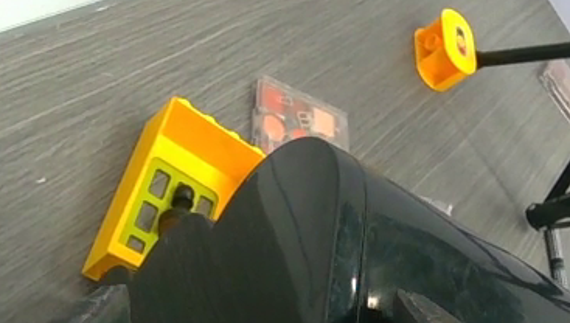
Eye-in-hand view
How far into the scene is the spot at pixel (24, 52), counting from the camera?
Options: 34.1 centimeters | 73.0 centimeters
Answer: 34.1 centimeters
Depth reading at the spot at pixel (452, 90)?
Options: 58.8 centimeters | 36.2 centimeters | 95.5 centimeters
Answer: 58.8 centimeters
What's the camera depth reading for the spot at pixel (373, 152)?
Options: 48.4 centimeters | 99.4 centimeters | 23.6 centimeters
Answer: 48.4 centimeters
Camera-to-spot at pixel (474, 22) range?
Options: 43.3 centimeters | 67.0 centimeters
Answer: 67.0 centimeters
What distance separates the spot at pixel (474, 22) from the spot at pixel (232, 137)?
Options: 39.4 centimeters | 67.7 centimeters
Answer: 39.4 centimeters
Kindly provide the distance between the spot at pixel (24, 52) and the spot at pixel (22, 312).
Options: 6.5 centimeters | 13.5 centimeters
Answer: 13.5 centimeters
